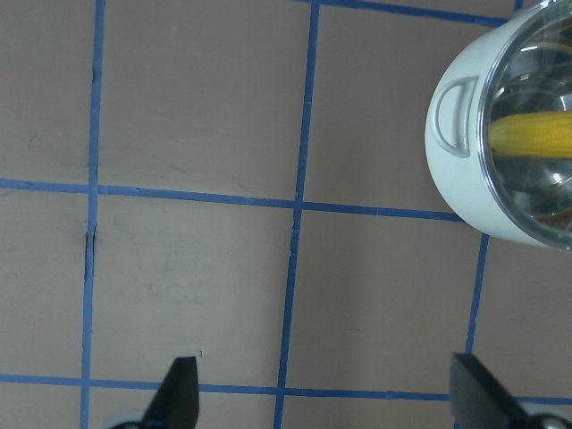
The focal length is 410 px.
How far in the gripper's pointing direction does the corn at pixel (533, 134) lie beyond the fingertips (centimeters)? 27.5 centimeters
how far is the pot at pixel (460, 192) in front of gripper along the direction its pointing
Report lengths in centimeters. 27.7 centimeters
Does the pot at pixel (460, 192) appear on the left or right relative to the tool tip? right
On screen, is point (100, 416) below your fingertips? yes
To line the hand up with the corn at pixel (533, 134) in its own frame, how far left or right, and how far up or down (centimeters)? 23.8 centimeters right, 11.3 centimeters up
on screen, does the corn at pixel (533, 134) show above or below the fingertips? above
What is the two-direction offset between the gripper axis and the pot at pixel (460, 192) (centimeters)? 16.7 centimeters right, 5.3 centimeters up
